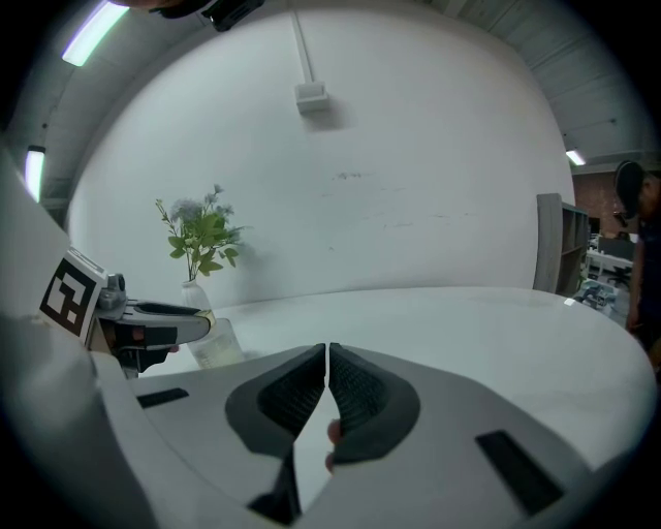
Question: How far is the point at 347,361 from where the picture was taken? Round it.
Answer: 8 centimetres from the camera.

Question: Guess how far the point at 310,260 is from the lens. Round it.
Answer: Its depth is about 42 centimetres.

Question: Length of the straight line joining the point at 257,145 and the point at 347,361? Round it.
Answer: Estimated: 52 centimetres.

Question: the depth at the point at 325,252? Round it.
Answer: Its depth is about 42 centimetres.

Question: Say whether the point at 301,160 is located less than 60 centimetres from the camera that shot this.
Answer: yes

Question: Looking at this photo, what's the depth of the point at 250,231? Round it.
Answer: 41 centimetres from the camera.

